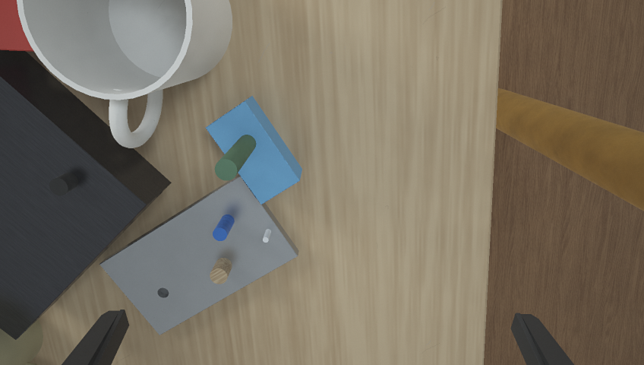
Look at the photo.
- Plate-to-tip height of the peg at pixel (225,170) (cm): 6.7
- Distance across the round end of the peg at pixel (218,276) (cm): 1.4
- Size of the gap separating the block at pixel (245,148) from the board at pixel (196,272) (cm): 0.7
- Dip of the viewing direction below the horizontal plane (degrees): 73
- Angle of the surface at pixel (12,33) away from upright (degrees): 90
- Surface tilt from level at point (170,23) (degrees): 0
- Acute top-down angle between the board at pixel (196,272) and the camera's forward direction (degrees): 54
